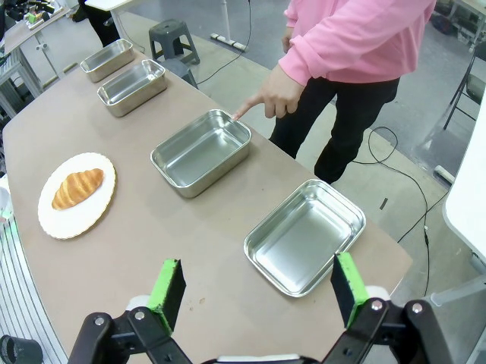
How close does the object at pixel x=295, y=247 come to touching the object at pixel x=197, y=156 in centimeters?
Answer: 12.6 centimeters
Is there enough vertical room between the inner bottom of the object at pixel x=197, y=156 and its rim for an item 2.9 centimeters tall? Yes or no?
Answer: yes
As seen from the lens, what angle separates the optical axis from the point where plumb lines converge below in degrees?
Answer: 32 deg
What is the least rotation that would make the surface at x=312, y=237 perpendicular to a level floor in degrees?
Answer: 89 deg
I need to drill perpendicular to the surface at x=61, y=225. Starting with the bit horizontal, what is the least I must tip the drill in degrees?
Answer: 83 deg
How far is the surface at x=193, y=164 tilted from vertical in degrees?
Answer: 89 deg
